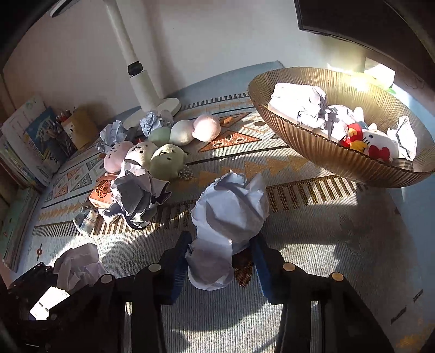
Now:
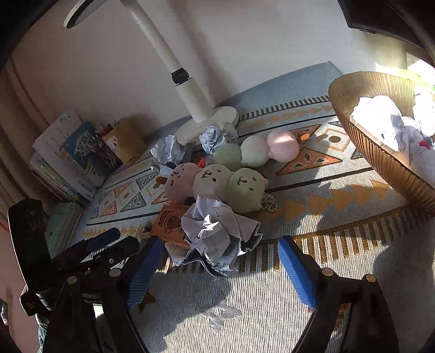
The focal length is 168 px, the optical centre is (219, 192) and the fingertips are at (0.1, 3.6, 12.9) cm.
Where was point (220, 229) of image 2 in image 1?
[131, 179]
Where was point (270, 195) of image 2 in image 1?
[188, 167]
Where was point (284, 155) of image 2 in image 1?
[205, 134]
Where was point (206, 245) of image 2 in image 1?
[121, 194]
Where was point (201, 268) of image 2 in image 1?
[127, 227]
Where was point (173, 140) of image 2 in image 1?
[119, 124]
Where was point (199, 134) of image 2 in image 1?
[140, 119]
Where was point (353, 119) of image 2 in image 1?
[267, 103]
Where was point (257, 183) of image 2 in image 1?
[175, 155]
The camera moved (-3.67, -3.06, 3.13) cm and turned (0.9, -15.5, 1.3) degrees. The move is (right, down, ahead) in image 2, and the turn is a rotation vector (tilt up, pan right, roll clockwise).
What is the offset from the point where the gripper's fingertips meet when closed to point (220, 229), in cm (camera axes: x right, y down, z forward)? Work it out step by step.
In image 1: (131, 179)
Lens distortion: significant, but it mostly cancels in the depth
Corrected for the turn = (131, 179) rotated by (-0.9, 15.5, -1.3) degrees = (183, 184)
Parallax in y = 184 - 229 = -45 px
Pixels from centre = 184 - 192 = -8 px
Depth = (focal length * move down - pixels from centre * move ahead) / parallax = (168 * (-3.06) - (-8) * 3.13) / (-45) = (-514.08 - (-25.04)) / (-45) = -489.04 / (-45) = 10.9 cm
Right of the camera = (x - centre x) * depth / focal length = (220 - 219) * 10.9 / 168 = 0.1 cm
Down from the camera = (y - centre y) * depth / focal length = (229 - 192) * 10.9 / 168 = 2.4 cm
Offset = (right, down, depth) - fingertips = (0.1, 2.4, 10.9) - (0.1, 3.6, 12.9) = (0.0, -1.2, -2.0) cm
Is that point where the fingertips would close? maybe
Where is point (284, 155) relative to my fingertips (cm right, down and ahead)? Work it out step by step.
In image 1: (205, 134)
Lens distortion: too large to triangulate
Depth ~ 17.8 cm
Right of the camera ~ 7.4 cm
Down from the camera ~ -4.2 cm
Offset = (right, down, depth) - fingertips = (7.4, -4.2, 17.8) - (0.1, 3.6, 12.9) = (7.3, -7.8, 4.9) cm
Is that point where the fingertips would close? no
